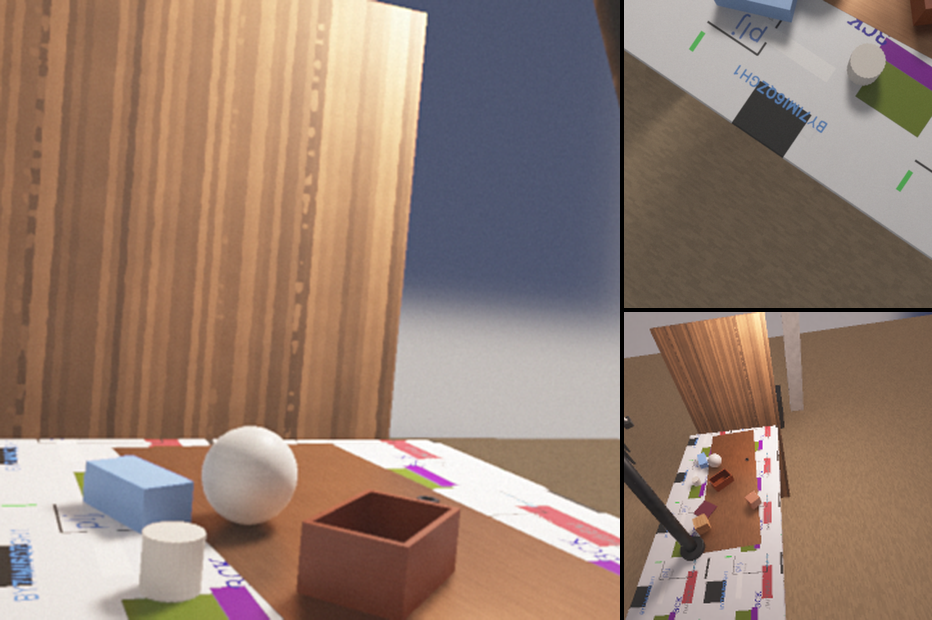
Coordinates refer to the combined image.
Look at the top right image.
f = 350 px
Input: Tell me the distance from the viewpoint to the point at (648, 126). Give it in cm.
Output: 129.3 centimeters from the camera.
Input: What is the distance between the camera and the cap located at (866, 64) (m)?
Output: 0.328 meters from the camera.
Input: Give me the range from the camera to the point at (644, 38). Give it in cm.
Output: Maybe 38.2 centimeters.
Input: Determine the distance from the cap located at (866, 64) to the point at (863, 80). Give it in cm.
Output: Close to 1.5 centimeters.
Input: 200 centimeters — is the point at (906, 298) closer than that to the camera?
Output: yes
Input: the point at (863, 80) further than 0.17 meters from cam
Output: yes
